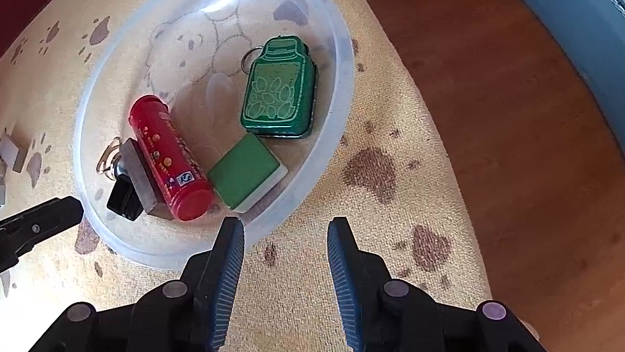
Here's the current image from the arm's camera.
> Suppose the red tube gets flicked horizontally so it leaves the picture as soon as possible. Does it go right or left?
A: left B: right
A: left
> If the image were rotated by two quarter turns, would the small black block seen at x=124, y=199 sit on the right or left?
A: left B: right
B: right
